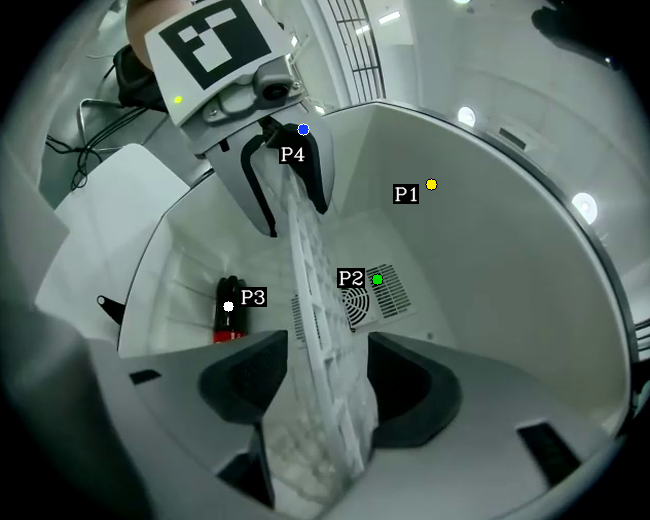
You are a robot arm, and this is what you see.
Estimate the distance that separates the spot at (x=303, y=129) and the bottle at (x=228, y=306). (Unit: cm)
about 29.9 centimetres
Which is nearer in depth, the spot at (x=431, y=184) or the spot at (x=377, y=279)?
the spot at (x=431, y=184)
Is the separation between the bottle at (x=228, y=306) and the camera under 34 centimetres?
yes
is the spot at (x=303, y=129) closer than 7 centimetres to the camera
no
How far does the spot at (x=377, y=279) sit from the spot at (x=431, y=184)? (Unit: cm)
about 16.8 centimetres
